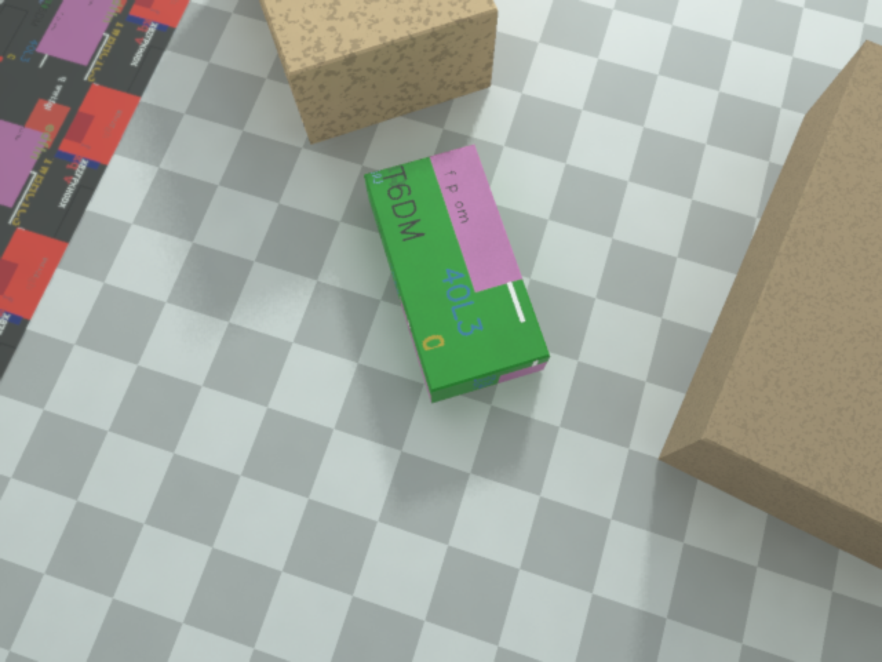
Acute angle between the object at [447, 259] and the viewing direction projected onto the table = 17°
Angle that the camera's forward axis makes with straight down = 17°
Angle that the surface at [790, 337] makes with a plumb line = 90°
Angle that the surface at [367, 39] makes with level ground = 1°
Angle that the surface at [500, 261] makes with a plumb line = 90°
